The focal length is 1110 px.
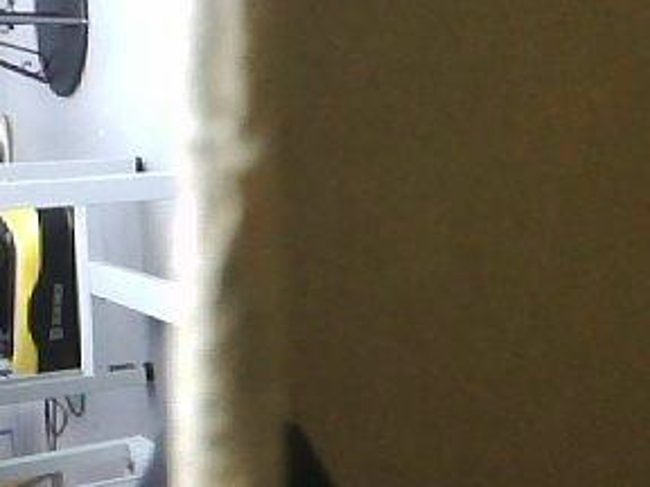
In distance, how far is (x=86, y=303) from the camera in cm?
412.7

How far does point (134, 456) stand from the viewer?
377.0 cm

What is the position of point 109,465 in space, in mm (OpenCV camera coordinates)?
(-725, 749, 3727)

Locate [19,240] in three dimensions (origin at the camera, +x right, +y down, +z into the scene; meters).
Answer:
(-1.275, -0.013, 4.568)

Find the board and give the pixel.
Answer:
(596, 134)

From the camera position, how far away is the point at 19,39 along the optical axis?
4.623m

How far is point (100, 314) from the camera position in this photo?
13.765 ft

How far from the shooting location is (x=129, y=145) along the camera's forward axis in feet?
12.143

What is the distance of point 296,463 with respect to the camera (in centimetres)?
10.6

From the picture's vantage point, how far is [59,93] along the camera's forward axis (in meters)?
4.232

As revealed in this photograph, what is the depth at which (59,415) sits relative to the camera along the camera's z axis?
4714 millimetres
